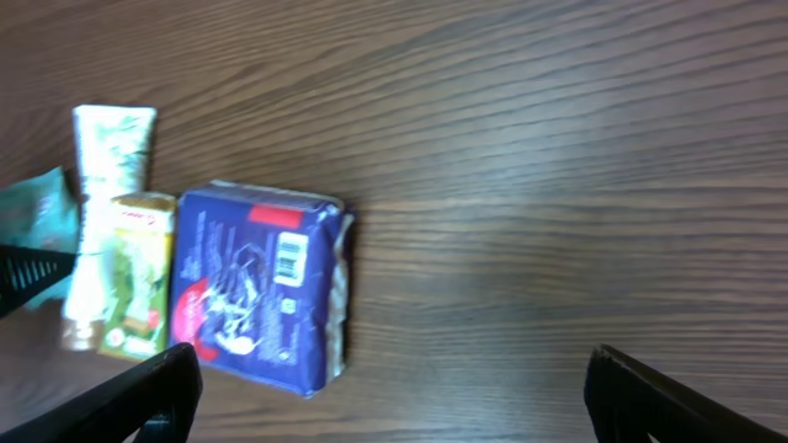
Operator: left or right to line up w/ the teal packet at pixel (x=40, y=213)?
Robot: left
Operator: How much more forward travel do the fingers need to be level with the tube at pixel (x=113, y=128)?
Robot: 27.6 cm
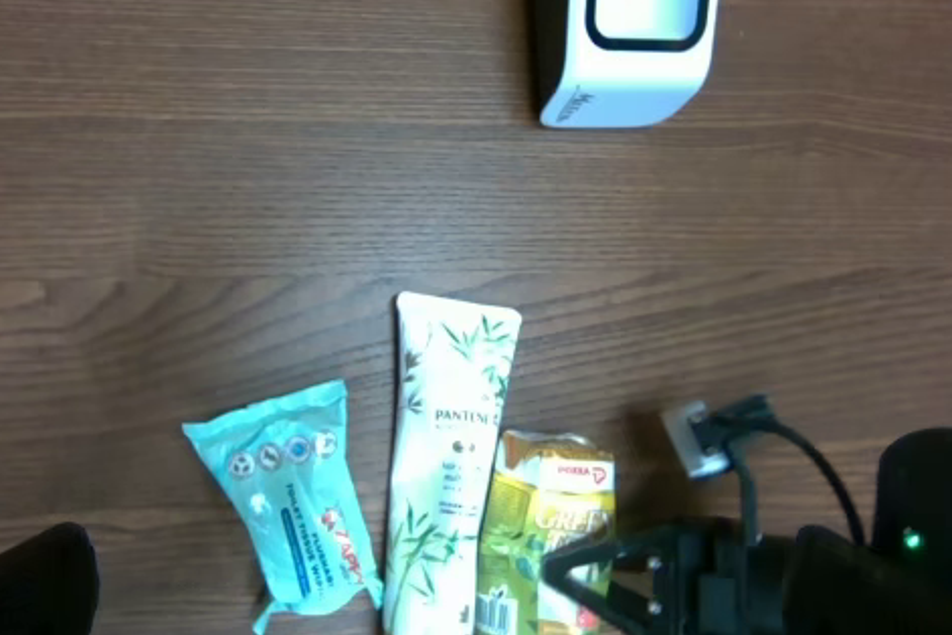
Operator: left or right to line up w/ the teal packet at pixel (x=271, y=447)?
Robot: left
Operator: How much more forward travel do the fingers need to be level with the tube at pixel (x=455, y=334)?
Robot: 26.4 cm
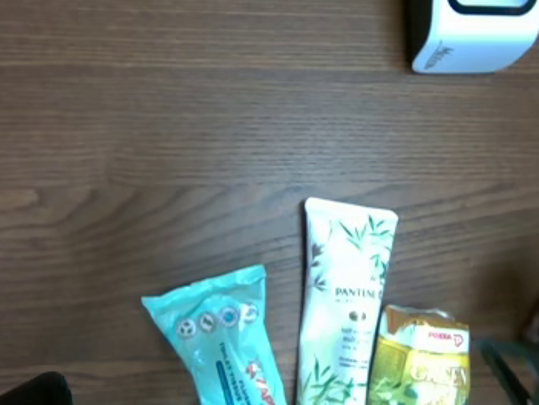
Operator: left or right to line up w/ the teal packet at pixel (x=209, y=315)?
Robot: left
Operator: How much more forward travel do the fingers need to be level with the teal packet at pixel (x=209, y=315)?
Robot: 21.0 cm
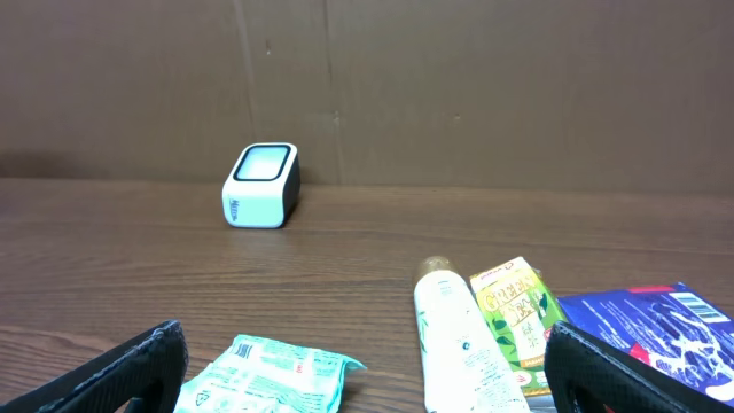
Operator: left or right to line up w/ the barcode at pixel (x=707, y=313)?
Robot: right
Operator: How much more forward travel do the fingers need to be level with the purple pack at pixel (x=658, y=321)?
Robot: 12.7 cm
